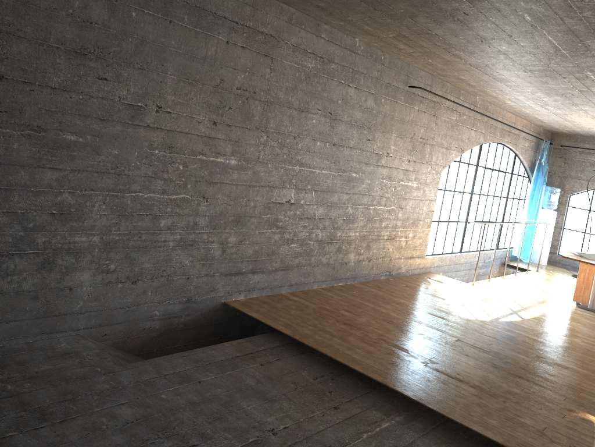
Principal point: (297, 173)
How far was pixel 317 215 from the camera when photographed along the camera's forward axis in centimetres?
502

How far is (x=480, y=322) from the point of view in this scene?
5.03 m

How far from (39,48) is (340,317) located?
3065 millimetres

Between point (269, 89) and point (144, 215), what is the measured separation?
147 cm

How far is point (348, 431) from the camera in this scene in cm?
275

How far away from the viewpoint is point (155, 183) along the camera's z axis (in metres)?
3.61

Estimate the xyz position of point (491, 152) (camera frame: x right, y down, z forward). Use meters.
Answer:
(11.08, -1.19, 29.33)

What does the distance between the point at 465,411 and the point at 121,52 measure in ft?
10.0

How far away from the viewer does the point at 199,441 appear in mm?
2429

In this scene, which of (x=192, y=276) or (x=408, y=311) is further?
(x=408, y=311)

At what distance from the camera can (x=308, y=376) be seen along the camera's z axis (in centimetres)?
334

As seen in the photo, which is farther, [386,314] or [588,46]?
[386,314]

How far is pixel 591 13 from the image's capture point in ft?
10.6

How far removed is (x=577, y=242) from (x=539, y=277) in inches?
684

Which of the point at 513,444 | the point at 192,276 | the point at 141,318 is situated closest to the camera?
the point at 513,444

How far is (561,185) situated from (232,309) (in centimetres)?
789

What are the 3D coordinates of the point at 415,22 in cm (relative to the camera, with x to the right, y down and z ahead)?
(94, -121, 410)

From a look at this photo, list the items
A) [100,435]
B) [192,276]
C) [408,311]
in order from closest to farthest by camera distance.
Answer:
[100,435] < [192,276] < [408,311]

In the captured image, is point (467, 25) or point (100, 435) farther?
point (467, 25)

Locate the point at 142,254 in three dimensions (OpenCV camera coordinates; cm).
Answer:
(-110, 57, 363)

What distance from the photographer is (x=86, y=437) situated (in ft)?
7.57

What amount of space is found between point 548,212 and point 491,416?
753 cm

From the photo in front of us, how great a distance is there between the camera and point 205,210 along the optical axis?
13.1 ft
